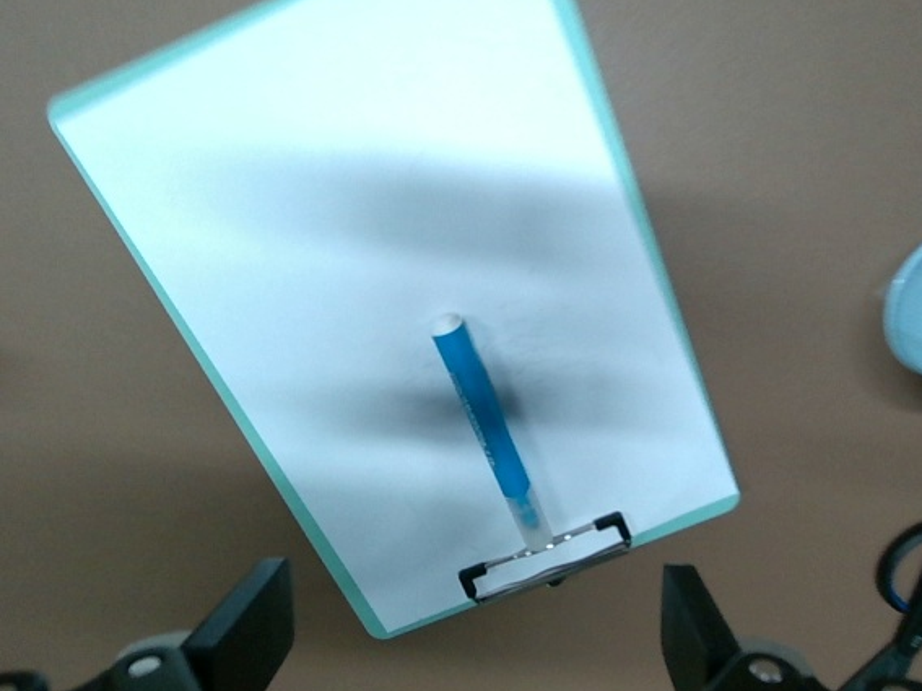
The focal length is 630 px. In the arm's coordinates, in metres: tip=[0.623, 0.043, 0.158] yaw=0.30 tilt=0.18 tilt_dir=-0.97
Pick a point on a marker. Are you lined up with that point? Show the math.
Marker: pixel (475, 389)
Where the gripper would land: (482, 390)
Gap right in the picture ≈ -0.004 m
Gap up in the picture ≈ 0.001 m
Picture right, in the arm's axes = (cos(yaw), sin(yaw)) = (cos(0.30), sin(0.30)) = (0.955, 0.296)
Picture up, in the arm's axes = (-sin(yaw), cos(yaw)) = (-0.296, 0.955)
Move = gap right * picture right + gap up * picture up = -0.004 * (0.955, 0.296) + 0.001 * (-0.296, 0.955) = (-0.004, 0.000) m
New position = tip + move = (0.623, 0.043) + (-0.004, 0.000) = (0.619, 0.043) m
Length of the move = sqrt((-0.004)^2 + 0.000^2) = 0.004 m
Lined up (within 0.02 m)? 0.004 < 0.02, so yes
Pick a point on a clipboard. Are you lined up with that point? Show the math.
Clipboard: pixel (381, 152)
Where the gripper would land: (482, 390)
Gap right in the picture ≈ -0.043 m
Gap up in the picture ≈ 0.109 m
Picture right, in the arm's axes = (cos(yaw), sin(yaw)) = (cos(0.30), sin(0.30)) = (0.955, 0.296)
Picture up, in the arm's axes = (-sin(yaw), cos(yaw)) = (-0.296, 0.955)
Move = gap right * picture right + gap up * picture up = -0.043 * (0.955, 0.296) + 0.109 * (-0.296, 0.955) = (-0.073, 0.091) m
New position = tip + move = (0.623, 0.043) + (-0.073, 0.091) = (0.550, 0.134) m
Length of the move = sqrt((-0.073)^2 + 0.091^2) = 0.117 m
Lined up (within 0.02 m)? 0.117 >= 0.02, so no
